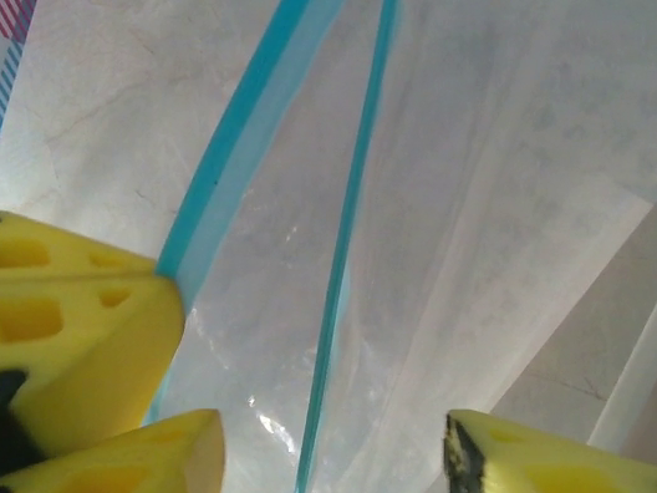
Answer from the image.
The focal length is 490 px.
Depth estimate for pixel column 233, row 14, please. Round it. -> 31 cm.
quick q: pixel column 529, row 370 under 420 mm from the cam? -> Yep.
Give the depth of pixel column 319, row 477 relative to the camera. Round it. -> 25 cm.
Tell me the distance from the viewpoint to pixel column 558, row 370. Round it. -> 19 cm.
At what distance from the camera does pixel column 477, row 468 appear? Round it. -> 7 cm.
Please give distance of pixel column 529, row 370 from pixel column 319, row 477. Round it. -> 12 cm.
